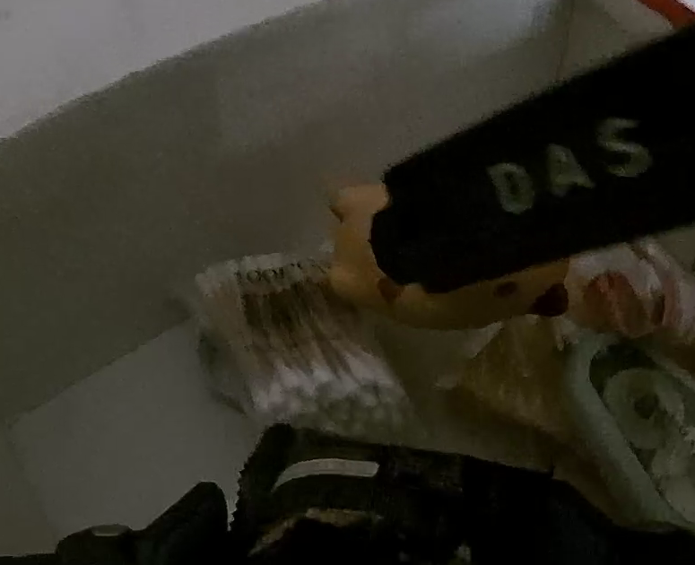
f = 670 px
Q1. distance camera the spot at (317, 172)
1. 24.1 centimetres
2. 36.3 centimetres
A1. 1. 24.1 centimetres

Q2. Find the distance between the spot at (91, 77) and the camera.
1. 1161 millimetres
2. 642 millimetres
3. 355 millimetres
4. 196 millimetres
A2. 3. 355 millimetres

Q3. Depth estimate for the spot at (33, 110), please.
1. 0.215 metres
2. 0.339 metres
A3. 2. 0.339 metres

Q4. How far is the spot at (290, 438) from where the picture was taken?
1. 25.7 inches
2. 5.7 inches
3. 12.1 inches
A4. 2. 5.7 inches

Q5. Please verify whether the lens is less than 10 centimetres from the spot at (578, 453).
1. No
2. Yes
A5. 1. No

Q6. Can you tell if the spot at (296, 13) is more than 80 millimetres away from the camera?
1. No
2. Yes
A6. 2. Yes

